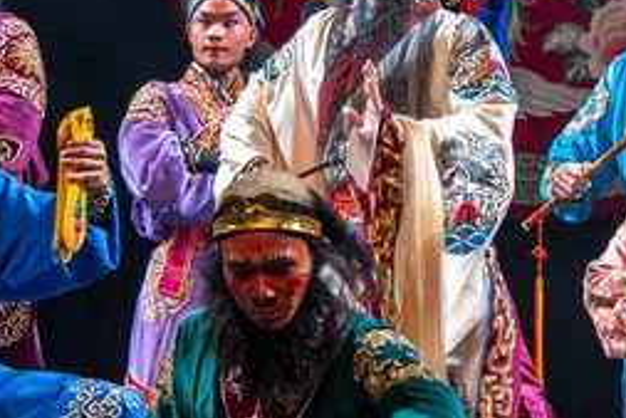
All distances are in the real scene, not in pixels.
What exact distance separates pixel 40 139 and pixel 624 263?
269cm

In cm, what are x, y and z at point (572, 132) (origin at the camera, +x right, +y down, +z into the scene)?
(68, -20, 584)

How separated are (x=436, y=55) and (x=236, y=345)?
1659 mm

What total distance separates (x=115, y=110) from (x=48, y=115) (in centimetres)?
21

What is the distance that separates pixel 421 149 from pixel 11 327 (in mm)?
1299

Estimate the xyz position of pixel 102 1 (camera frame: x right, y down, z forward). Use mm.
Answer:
(-655, -648, 7064)

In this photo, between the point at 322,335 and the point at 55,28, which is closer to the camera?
the point at 322,335

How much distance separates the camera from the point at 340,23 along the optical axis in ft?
18.1

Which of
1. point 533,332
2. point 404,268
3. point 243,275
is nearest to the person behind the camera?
point 243,275

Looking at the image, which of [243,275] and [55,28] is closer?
[243,275]

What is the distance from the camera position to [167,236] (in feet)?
20.1

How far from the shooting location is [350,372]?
3869 mm

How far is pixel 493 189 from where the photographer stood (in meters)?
5.13

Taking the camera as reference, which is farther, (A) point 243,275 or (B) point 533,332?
(B) point 533,332

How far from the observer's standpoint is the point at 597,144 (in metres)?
5.81

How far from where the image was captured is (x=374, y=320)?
3946 mm

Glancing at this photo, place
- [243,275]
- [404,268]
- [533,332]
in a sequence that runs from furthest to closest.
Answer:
1. [533,332]
2. [404,268]
3. [243,275]

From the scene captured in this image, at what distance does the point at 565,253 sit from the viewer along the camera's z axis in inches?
267

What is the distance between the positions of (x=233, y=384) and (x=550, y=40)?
3271 millimetres

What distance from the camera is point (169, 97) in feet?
20.3

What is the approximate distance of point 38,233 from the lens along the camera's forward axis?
497cm

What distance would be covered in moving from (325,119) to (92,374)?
1868 millimetres

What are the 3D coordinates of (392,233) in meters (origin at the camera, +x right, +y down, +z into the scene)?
(0.17, 0.05, 4.94)
